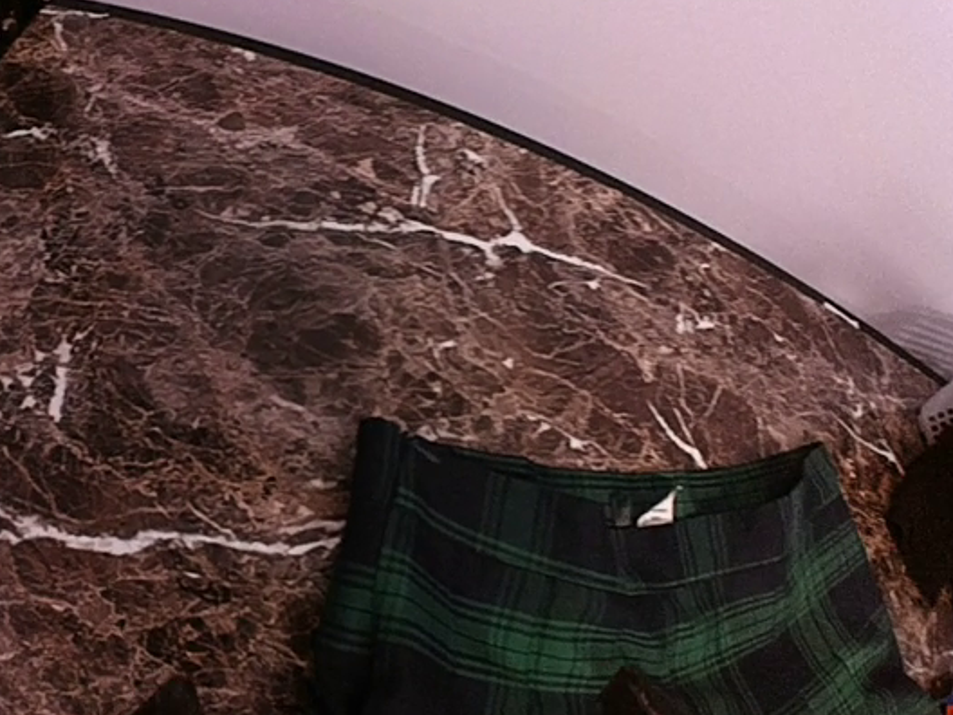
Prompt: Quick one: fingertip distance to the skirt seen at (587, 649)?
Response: Around 223 millimeters.

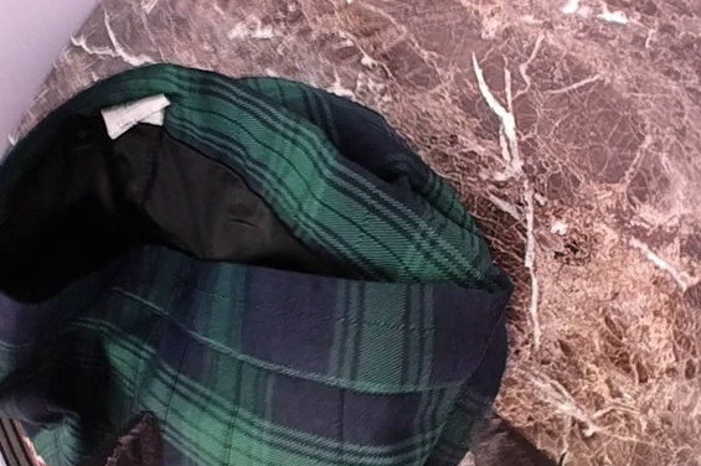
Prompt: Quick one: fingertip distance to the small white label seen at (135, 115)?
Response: Around 184 millimeters.

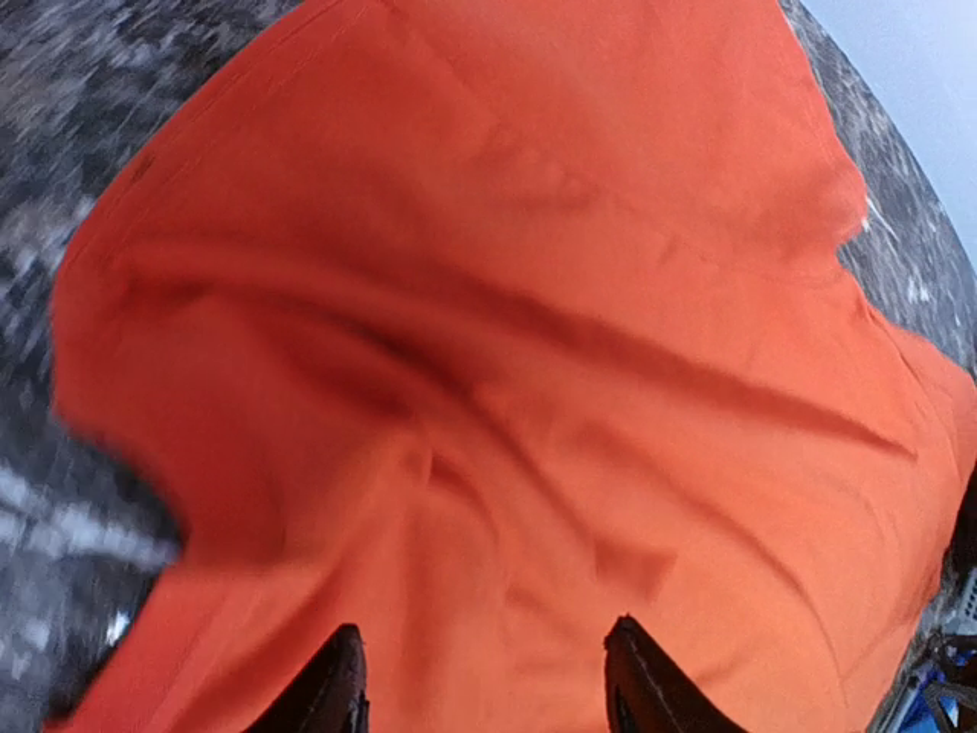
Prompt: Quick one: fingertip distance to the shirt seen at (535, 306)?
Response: Around 87 millimeters.

